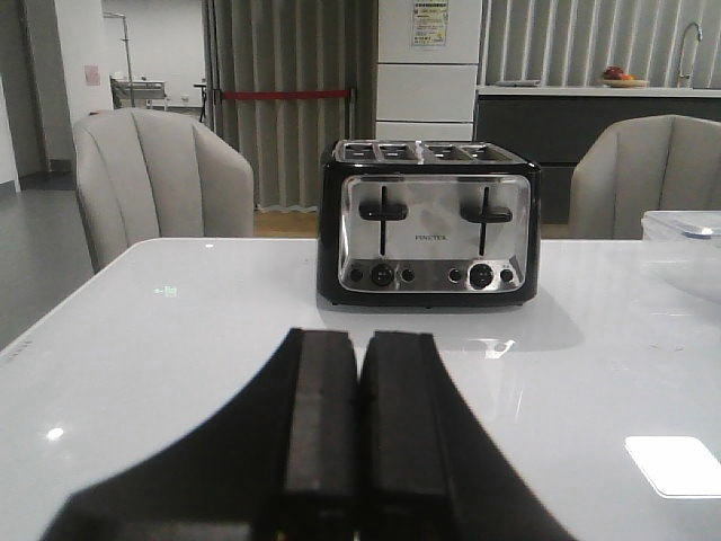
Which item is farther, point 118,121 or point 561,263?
point 118,121

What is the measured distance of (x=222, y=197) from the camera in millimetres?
1663

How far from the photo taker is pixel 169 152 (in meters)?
1.587

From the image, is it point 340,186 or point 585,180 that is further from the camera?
point 585,180

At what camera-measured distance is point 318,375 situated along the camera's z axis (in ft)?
0.321

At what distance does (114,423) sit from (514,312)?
0.439 metres

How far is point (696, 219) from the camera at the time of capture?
77.2 centimetres

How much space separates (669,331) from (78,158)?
135.3 centimetres

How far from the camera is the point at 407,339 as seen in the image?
11.0cm

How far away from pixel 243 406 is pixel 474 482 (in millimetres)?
36

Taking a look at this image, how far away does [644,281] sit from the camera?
0.766 m

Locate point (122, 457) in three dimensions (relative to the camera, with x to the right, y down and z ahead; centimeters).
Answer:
(-17.3, 15.3, 40.3)

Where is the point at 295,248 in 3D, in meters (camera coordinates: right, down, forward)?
(-0.106, 0.005, 0.887)

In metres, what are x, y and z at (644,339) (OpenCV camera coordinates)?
(0.302, 0.101, 0.594)

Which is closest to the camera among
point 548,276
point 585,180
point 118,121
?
point 548,276

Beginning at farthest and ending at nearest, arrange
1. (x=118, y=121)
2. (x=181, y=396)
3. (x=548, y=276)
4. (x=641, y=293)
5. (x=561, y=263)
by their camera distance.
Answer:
(x=118, y=121)
(x=561, y=263)
(x=548, y=276)
(x=641, y=293)
(x=181, y=396)

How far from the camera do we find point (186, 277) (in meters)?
0.756

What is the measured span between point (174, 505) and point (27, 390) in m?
0.512

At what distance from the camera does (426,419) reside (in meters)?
0.084

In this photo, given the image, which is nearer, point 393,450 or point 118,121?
point 393,450

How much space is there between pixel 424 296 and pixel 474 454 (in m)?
0.566

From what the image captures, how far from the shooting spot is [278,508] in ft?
0.232
